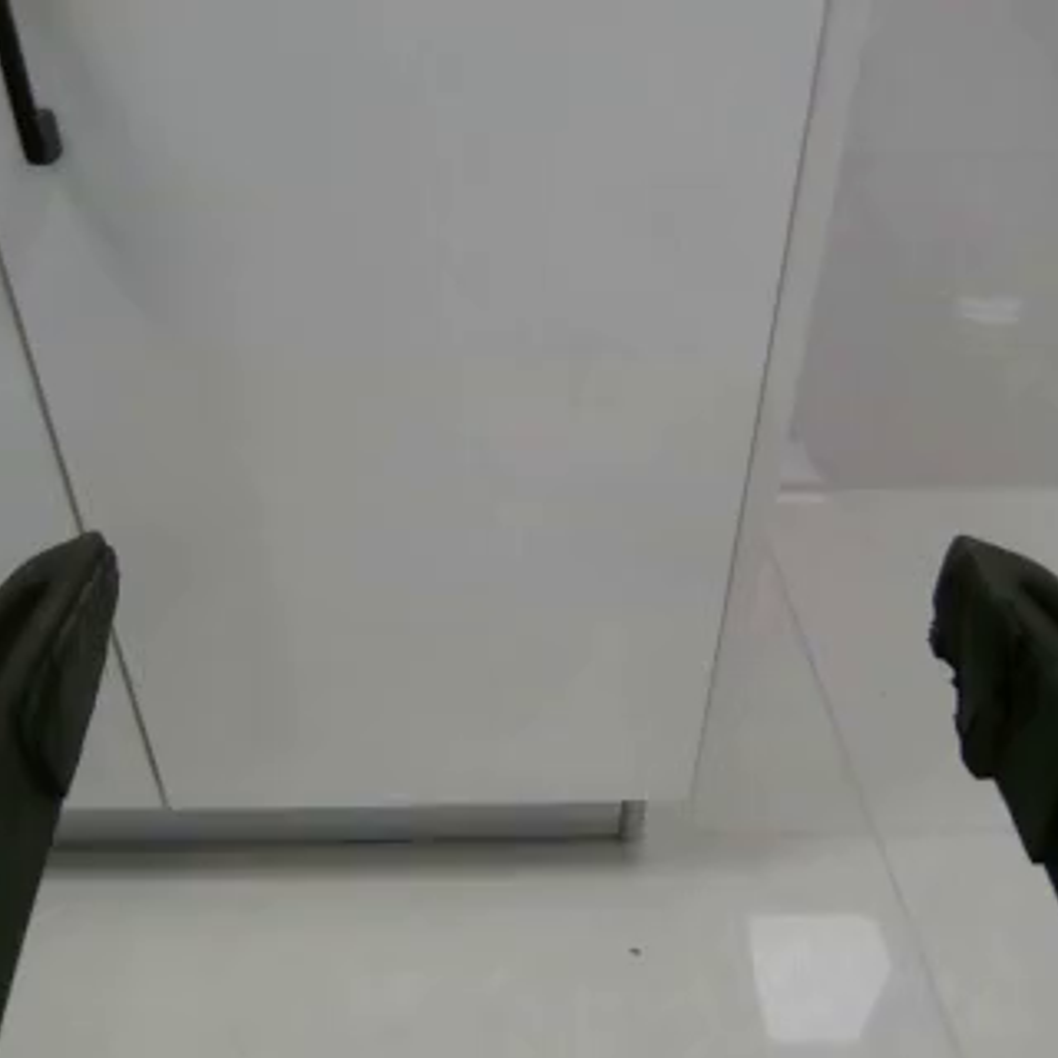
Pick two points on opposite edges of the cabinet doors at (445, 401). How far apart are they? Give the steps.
Real size: about 37.5 cm
Edges: (54, 401), (755, 401)
Size in the image = 755 - 54 = 701 px
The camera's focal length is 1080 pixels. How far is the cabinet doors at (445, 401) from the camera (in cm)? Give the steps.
Depth = focal length * real size / size in the image = 1080 * 37.5 / 701 = 57.8 cm
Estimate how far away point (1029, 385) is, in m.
1.242
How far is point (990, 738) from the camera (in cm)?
11.0
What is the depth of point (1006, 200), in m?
1.106
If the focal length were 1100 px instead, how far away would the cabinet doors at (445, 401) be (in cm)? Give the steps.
Depth = focal length * real size / size in the image = 1100 * 37.5 / 701 = 58.8 cm
